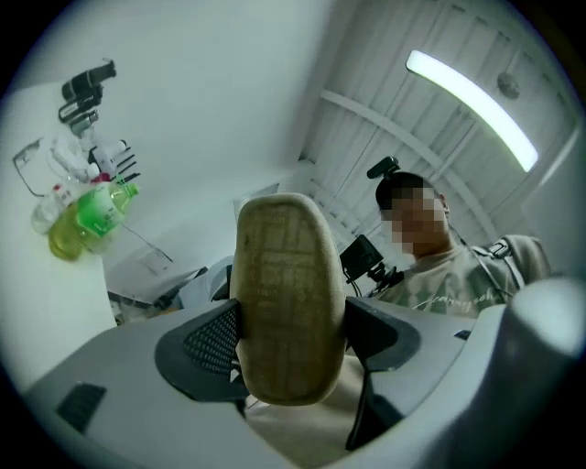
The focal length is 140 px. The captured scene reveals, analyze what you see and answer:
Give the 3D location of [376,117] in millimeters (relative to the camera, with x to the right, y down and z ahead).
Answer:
(791, -1079, 953)

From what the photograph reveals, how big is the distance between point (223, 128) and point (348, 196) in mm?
1652

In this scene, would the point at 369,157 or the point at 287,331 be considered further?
the point at 369,157

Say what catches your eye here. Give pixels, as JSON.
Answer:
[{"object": "glasses case", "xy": [286, 276]}]

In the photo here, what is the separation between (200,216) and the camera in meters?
1.092

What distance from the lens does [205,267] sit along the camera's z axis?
5.416 feet

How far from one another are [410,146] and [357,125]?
637 mm

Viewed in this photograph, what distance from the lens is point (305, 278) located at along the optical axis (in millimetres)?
86

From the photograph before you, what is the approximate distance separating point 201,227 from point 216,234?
23.0 cm

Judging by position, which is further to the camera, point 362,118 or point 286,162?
point 286,162

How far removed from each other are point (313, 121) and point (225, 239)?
6.028 ft

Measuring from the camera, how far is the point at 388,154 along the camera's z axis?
118.9 cm

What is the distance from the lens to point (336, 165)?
169.6cm

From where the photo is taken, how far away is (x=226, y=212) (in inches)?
51.34

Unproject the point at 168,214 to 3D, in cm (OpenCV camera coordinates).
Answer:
(-100.8, -14.9, 90.6)

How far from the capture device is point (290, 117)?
1.195 metres

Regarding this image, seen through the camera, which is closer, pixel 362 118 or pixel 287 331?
pixel 287 331

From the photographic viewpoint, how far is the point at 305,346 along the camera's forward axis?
7.7cm
